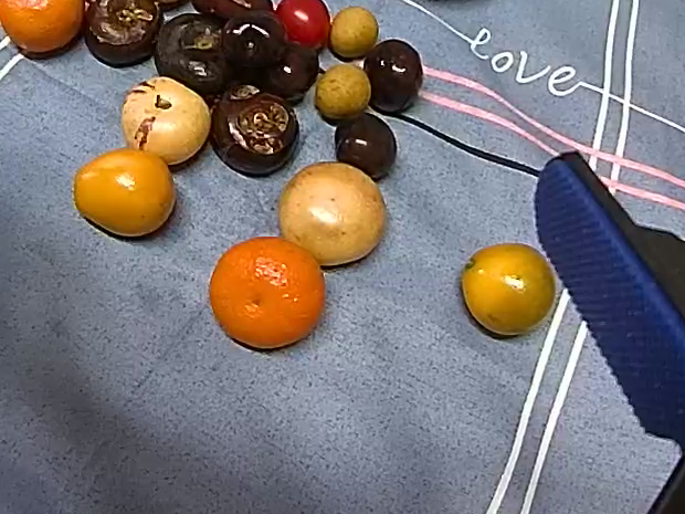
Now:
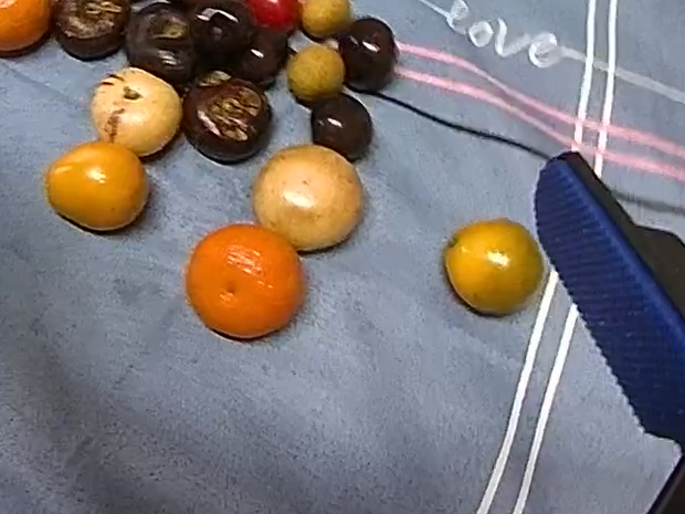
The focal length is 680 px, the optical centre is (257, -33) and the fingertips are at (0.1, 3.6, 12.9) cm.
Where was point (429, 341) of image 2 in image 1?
[442, 359]
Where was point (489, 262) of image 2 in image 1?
[505, 284]
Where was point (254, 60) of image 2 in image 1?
[283, 76]
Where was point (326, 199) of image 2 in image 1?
[351, 216]
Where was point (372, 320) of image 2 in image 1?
[389, 336]
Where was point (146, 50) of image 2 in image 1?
[177, 60]
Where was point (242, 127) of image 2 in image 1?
[270, 142]
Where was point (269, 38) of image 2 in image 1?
[299, 54]
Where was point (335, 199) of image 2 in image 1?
[360, 216]
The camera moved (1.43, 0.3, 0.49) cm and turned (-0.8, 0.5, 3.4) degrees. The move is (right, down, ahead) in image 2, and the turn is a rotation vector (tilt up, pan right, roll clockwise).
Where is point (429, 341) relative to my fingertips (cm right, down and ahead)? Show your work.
Match in image 1: (442, 359)
Lens distortion: too large to triangulate
Depth: about 23.7 cm
Right of the camera: about 6.9 cm
Down from the camera: about 15.0 cm
From the fingertips = (right, down, depth) - fingertips = (6.9, 15.0, 23.7) - (0.1, 3.6, 12.9) = (6.8, 11.4, 10.8) cm
Would the fingertips close on that exact spot? no
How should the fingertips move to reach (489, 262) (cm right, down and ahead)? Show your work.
Match in image 1: (505, 284)
Lens distortion: too large to triangulate
Depth: about 23.6 cm
Right of the camera: about 9.0 cm
Down from the camera: about 11.5 cm
From the fingertips = (right, down, depth) - fingertips = (9.0, 11.5, 23.6) - (0.1, 3.6, 12.9) = (8.9, 7.9, 10.7) cm
Would the fingertips close on that exact spot? no
